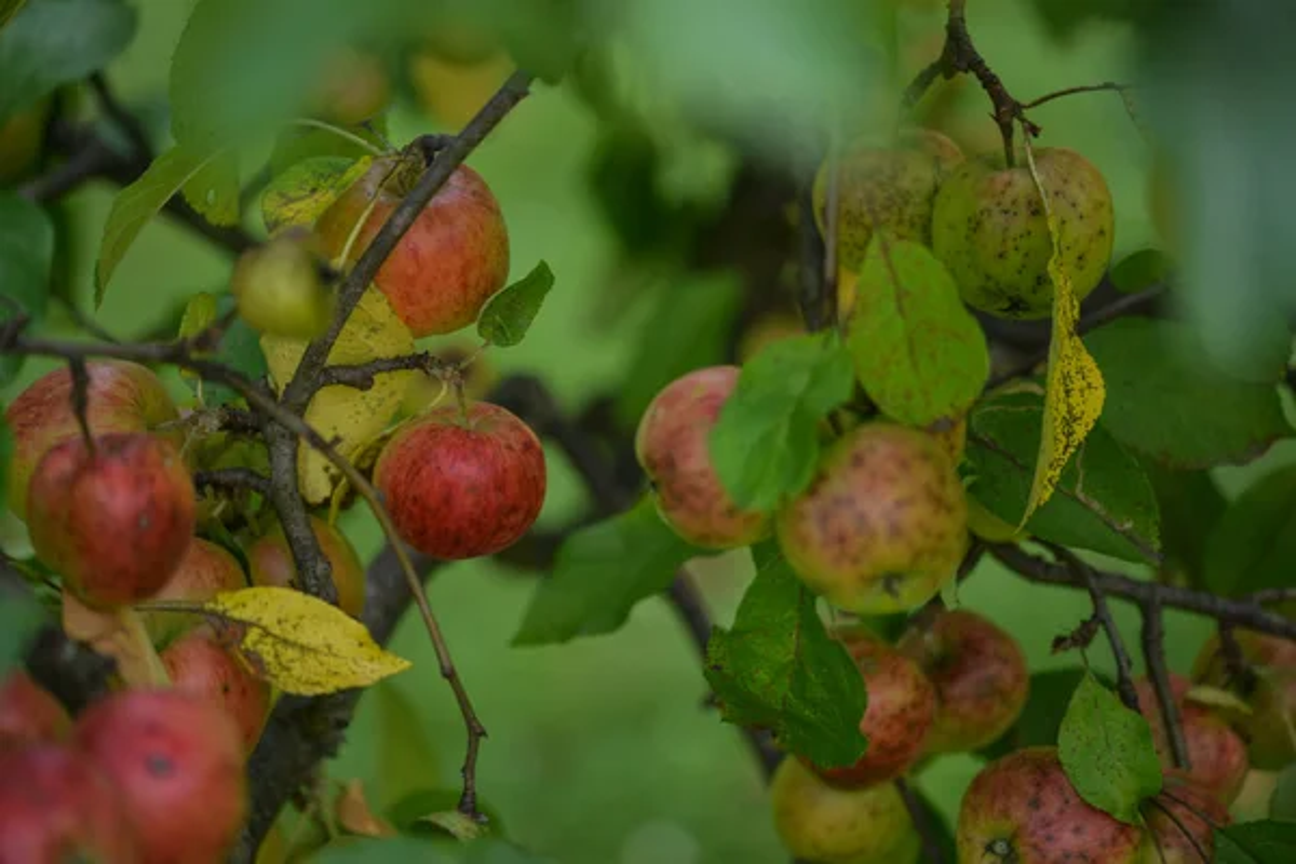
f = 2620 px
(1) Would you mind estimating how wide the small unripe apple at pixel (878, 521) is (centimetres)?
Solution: roughly 5.7 cm
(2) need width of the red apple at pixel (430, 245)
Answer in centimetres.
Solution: roughly 6.1 cm
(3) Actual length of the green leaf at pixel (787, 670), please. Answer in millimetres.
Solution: roughly 78 mm
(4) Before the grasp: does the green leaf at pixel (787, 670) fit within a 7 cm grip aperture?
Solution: yes
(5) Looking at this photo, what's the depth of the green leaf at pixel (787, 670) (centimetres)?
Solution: roughly 89.0 cm
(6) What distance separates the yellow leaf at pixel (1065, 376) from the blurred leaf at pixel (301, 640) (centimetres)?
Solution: roughly 24.6 cm
